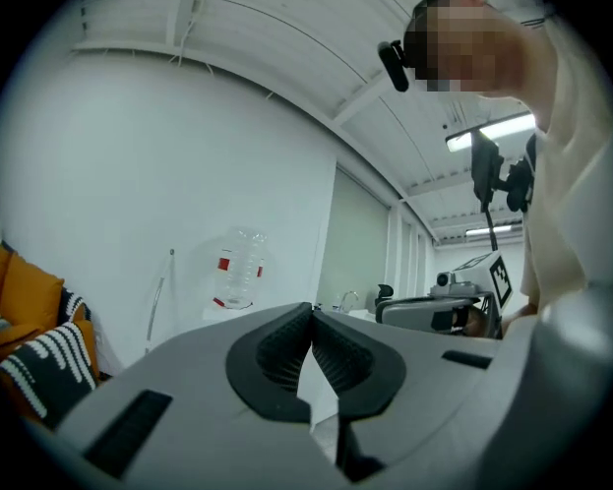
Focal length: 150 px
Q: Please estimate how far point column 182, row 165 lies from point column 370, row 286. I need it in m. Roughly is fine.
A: roughly 2.50 metres
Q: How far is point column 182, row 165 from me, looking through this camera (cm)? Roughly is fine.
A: Looks like 76 centimetres.
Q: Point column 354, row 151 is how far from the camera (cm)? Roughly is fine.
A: It's about 179 centimetres away.
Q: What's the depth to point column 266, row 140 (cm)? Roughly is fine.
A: Approximately 112 centimetres.
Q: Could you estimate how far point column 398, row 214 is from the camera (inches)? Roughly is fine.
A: About 98 inches from the camera.
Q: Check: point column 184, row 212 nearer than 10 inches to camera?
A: No
